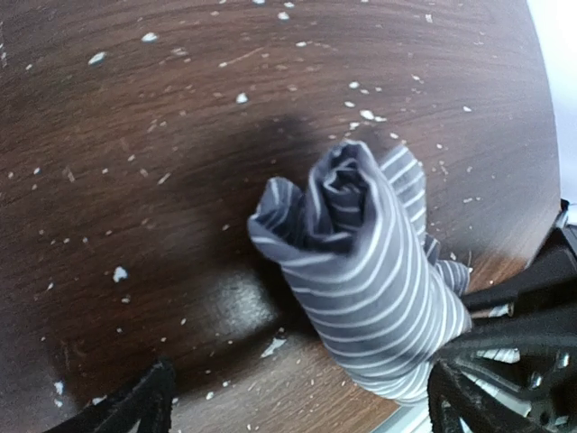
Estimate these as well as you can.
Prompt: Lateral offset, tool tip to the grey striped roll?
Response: Right by 0.6 inches.

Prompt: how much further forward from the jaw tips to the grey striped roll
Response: 0.4 inches.

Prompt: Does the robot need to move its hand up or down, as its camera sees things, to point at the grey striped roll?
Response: Up.

